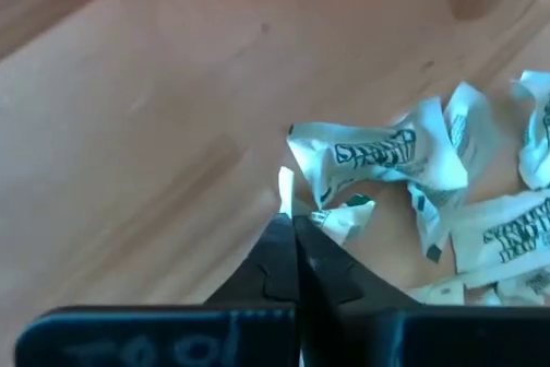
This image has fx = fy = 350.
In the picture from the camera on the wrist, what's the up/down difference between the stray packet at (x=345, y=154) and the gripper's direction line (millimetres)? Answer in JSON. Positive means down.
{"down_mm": -24}
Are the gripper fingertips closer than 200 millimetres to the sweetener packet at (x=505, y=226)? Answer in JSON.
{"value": true}
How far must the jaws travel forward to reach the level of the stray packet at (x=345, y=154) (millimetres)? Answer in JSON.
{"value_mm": 7}
